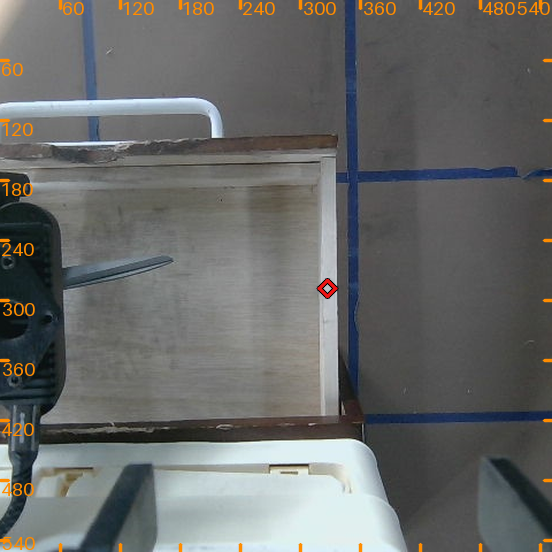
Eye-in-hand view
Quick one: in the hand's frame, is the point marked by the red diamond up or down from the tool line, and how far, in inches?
up by 1.2 in
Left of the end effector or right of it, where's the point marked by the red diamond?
right
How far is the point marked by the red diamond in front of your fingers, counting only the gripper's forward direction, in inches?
around 7.8 in
